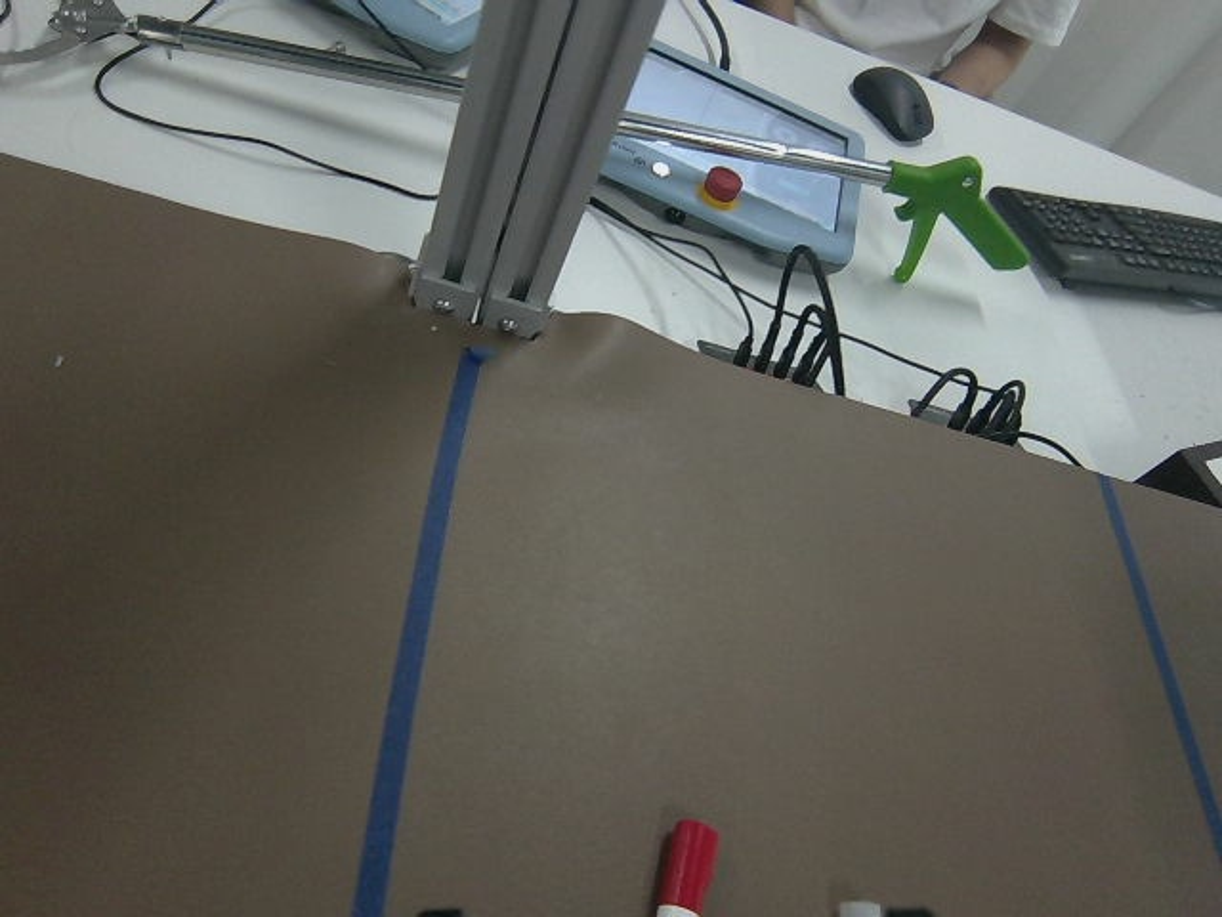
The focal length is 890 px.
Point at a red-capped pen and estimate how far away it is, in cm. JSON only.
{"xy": [694, 841], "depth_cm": 32.8}
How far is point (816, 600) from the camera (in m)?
0.425
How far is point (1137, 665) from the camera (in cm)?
47.7
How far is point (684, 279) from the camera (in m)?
0.694
